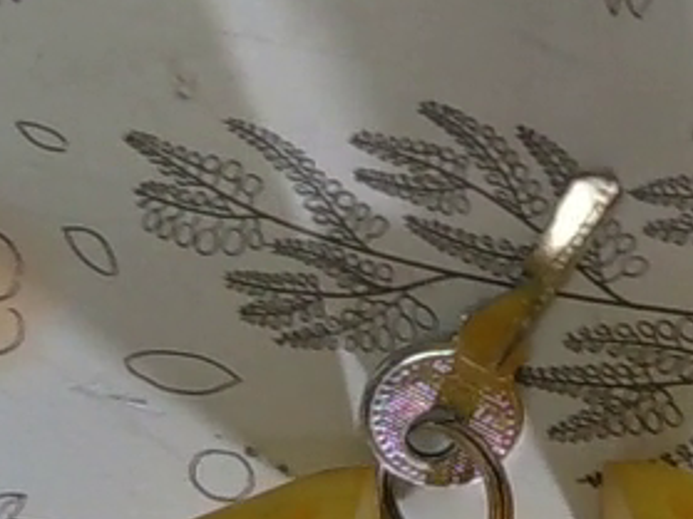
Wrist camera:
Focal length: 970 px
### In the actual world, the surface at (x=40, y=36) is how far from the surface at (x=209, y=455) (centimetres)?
Just about 4 centimetres.

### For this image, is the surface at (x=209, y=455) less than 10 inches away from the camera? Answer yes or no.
Yes.

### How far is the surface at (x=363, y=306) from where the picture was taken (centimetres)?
It's about 10 centimetres away.

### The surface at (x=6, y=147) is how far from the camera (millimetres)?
Estimated at 100 millimetres.

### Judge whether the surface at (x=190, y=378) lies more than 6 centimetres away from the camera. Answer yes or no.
Yes.

